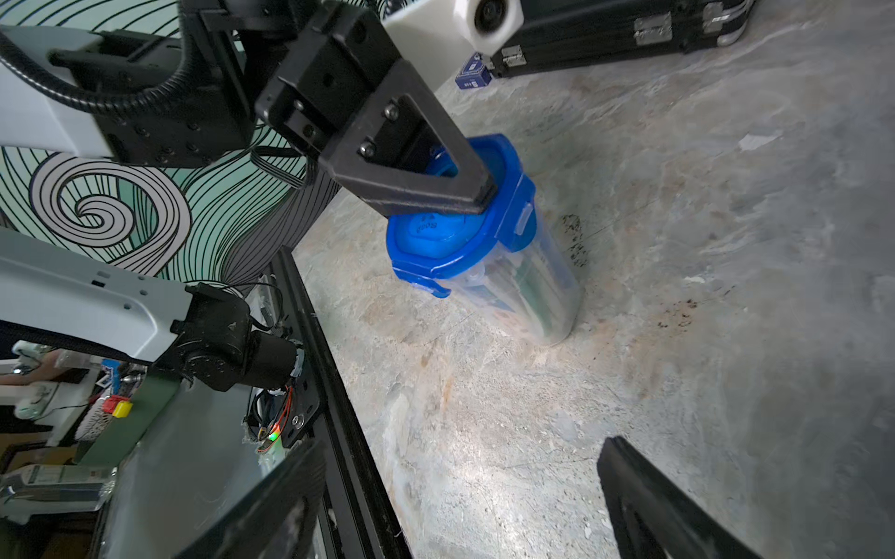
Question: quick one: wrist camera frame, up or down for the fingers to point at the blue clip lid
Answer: Up, in its own frame.

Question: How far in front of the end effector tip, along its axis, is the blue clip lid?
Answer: Roughly 0.088 m ahead of the tips.

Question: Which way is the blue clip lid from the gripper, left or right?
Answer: Left, judging by the image.

